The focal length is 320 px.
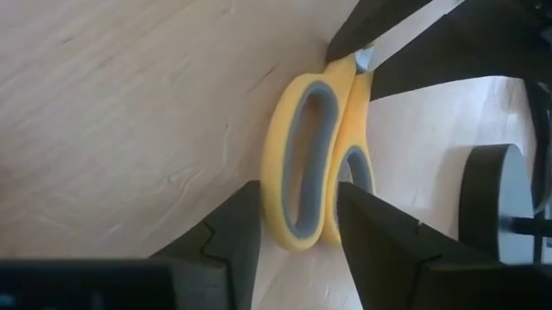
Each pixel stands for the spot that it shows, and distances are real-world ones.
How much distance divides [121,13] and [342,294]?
13.8cm

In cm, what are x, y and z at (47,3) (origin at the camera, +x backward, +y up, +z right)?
(-6.9, 3.4, -5.1)

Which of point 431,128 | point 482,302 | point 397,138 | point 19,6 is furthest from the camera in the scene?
point 431,128

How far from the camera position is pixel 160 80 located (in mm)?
87

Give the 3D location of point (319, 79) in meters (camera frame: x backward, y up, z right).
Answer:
(-0.124, 0.029, 0.017)

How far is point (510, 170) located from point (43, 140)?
349mm

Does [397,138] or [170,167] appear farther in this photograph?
[397,138]

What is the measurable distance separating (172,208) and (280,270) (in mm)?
50

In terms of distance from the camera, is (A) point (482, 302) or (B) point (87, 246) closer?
(A) point (482, 302)

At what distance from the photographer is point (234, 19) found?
0.10 meters

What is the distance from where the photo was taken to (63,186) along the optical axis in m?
0.07

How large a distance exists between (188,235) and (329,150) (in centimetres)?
7.4

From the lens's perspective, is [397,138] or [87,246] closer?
[87,246]

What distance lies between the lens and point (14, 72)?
6.5 centimetres

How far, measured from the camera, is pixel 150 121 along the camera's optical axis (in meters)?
0.09

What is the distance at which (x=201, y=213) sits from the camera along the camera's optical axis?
0.10m

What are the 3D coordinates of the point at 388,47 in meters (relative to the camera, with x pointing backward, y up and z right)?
(-0.193, 0.065, 0.068)

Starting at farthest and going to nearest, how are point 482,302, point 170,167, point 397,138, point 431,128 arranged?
1. point 431,128
2. point 397,138
3. point 170,167
4. point 482,302

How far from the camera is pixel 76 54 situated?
0.07 m

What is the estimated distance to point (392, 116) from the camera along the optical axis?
0.636 ft

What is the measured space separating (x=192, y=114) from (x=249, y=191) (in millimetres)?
28

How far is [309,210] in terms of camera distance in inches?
4.56

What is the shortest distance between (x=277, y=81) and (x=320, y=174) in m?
0.04
